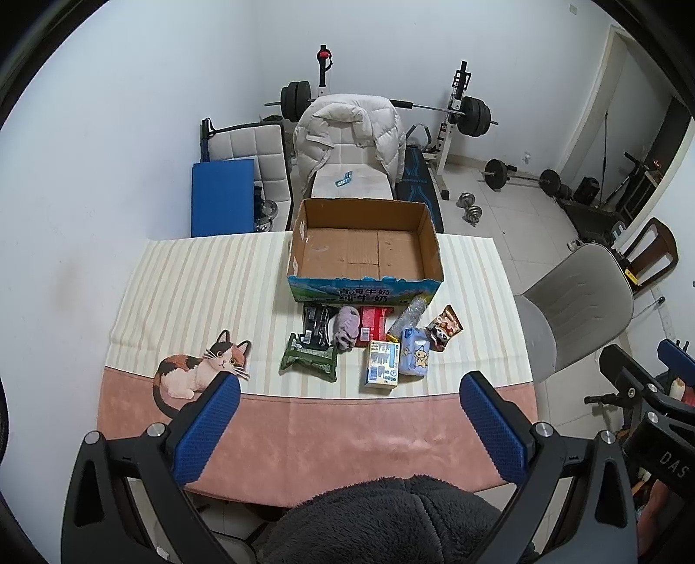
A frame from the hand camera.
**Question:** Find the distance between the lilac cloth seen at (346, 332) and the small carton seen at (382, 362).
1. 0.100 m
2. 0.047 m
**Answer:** 1

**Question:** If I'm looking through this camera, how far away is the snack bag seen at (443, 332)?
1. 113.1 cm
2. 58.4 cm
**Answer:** 2

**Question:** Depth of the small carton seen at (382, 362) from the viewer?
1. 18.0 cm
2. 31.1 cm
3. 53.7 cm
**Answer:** 3

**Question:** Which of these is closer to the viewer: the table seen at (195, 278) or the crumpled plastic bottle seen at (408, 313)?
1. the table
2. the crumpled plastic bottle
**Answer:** 2

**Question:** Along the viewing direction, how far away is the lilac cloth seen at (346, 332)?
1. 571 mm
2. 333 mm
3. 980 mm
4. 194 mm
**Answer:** 1

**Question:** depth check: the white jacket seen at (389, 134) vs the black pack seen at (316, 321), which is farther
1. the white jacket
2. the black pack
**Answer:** 1

